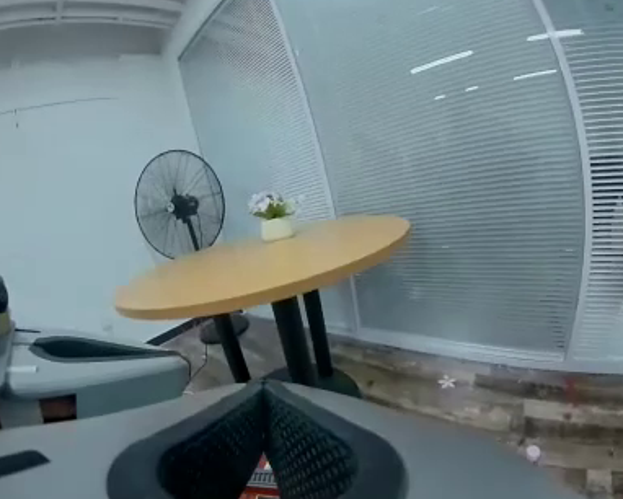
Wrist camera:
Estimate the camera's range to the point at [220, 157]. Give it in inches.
Close to 66.4 inches.
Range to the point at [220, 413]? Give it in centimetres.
It's roughly 7.4 centimetres from the lens.
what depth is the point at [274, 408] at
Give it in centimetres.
That's 9.6 centimetres.
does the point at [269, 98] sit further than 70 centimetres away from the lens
Yes
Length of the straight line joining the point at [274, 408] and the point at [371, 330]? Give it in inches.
Roughly 55.6 inches.
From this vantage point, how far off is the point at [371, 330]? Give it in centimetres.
Estimated at 140.1 centimetres.
